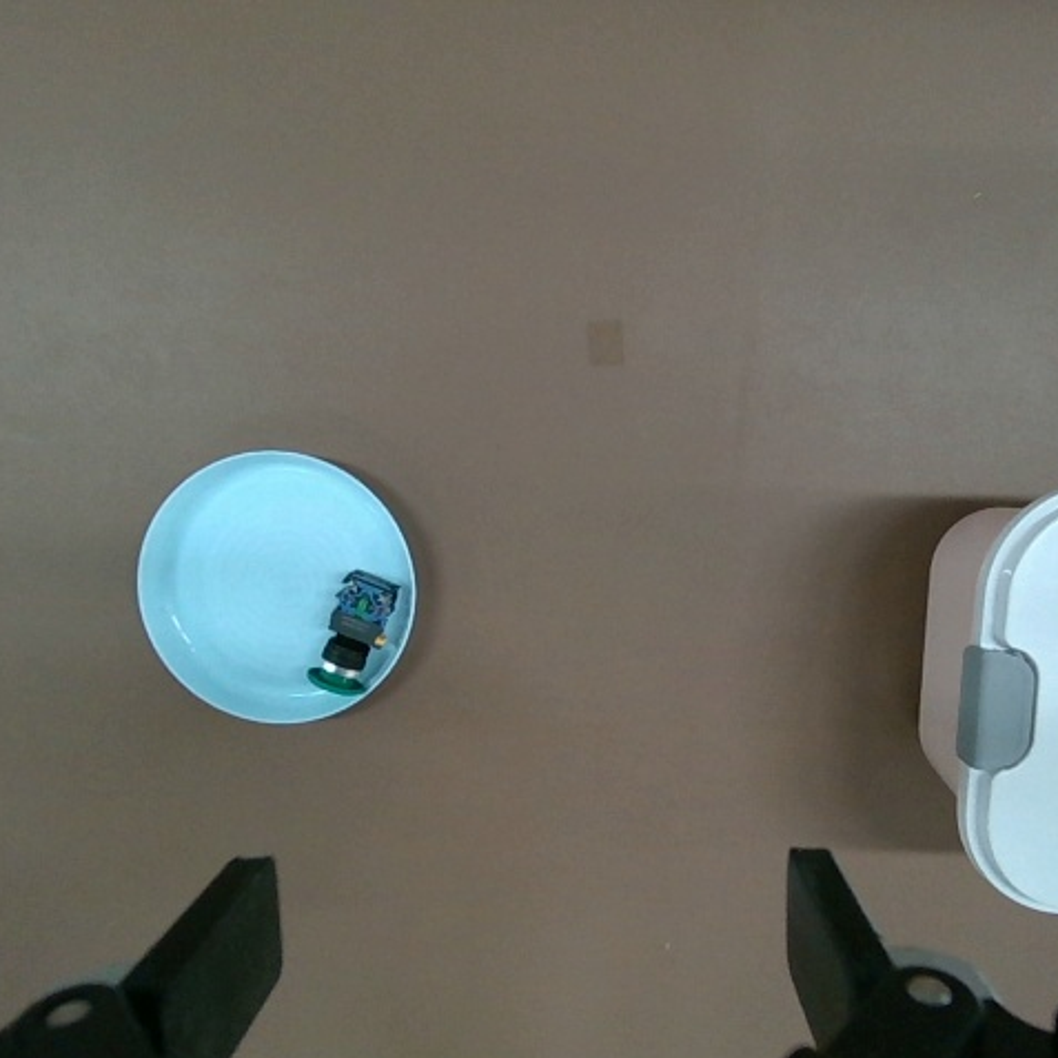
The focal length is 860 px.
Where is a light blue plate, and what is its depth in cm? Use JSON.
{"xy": [253, 544], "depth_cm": 58.0}
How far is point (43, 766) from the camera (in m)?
0.60
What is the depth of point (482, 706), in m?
0.60
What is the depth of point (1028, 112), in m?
0.56
